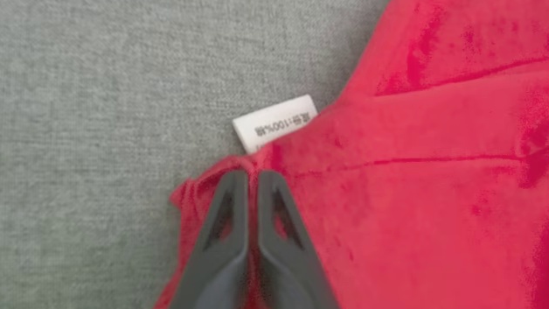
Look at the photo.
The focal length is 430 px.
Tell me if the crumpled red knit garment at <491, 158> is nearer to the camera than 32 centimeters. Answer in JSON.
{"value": true}
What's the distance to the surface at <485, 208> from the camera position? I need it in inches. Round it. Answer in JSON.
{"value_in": 5}
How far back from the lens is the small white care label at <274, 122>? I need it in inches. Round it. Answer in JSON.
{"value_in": 5}
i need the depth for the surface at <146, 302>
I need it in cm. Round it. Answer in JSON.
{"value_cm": 10}
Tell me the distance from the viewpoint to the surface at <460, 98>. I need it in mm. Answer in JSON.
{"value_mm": 132}
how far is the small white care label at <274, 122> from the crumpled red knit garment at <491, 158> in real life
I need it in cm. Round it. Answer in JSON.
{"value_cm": 7}
